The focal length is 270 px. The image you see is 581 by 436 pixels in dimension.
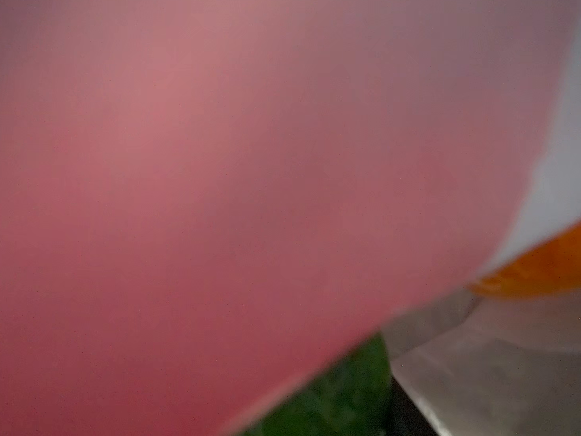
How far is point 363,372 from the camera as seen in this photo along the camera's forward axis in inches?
2.68

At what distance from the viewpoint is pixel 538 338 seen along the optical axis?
0.090 meters

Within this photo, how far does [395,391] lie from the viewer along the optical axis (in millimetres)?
74

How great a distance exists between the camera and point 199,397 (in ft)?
0.251

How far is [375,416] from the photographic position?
0.069 m

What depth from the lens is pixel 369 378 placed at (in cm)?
6.9

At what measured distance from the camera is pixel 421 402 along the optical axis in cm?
10.2

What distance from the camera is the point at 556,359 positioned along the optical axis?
8.7 centimetres
